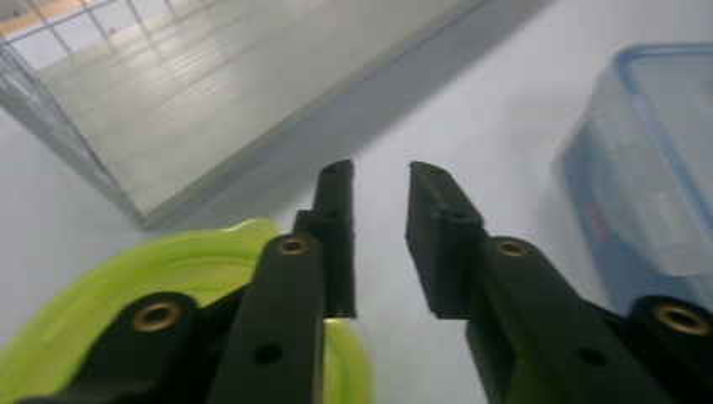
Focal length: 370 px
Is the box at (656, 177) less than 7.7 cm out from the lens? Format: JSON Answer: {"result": false}
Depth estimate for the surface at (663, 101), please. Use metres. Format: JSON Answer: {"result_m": 0.139}
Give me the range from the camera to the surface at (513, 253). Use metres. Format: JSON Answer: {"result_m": 0.076}
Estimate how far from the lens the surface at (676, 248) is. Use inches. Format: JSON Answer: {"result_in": 4.8}
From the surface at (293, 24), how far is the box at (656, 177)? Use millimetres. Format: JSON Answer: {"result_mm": 235}
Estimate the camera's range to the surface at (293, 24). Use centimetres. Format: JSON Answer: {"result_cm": 26.2}
